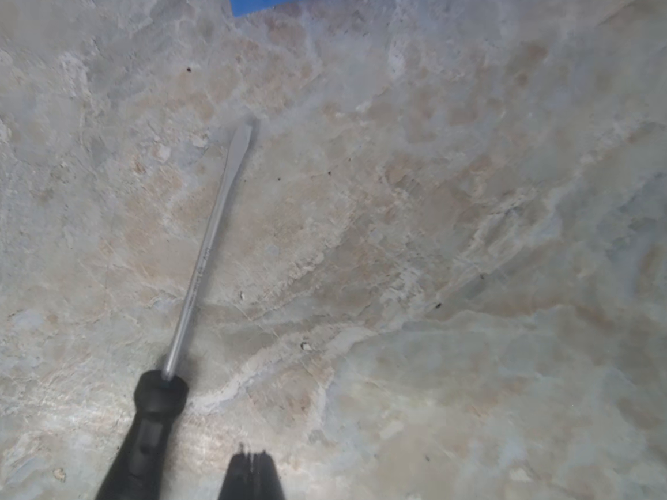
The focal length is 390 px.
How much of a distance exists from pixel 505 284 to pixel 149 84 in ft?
0.543

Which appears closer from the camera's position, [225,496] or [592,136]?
[225,496]

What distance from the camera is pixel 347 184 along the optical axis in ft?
0.539

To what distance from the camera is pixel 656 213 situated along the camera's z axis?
17.7cm

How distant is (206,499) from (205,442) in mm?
23

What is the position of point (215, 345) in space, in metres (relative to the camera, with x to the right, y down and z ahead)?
(-0.051, 0.038, 0.158)

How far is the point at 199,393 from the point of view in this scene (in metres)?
0.158

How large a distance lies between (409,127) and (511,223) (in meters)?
0.054

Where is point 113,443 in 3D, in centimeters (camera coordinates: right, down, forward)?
(-9.7, 8.0, 15.4)

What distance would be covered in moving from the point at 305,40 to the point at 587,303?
15.0cm

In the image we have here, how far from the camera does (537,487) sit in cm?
17.2

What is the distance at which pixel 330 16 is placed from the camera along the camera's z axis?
6.45 inches

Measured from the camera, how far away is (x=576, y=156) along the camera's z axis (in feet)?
0.571

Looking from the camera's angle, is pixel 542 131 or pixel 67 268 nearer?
pixel 67 268

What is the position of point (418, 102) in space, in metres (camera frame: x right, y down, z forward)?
(0.032, -0.056, 0.168)

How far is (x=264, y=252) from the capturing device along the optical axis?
0.160 m

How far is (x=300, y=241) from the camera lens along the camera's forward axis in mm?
162

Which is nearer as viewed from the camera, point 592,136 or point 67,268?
point 67,268

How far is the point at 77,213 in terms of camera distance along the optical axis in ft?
0.494

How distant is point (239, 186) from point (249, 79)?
4.2cm

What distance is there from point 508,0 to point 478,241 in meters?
0.090
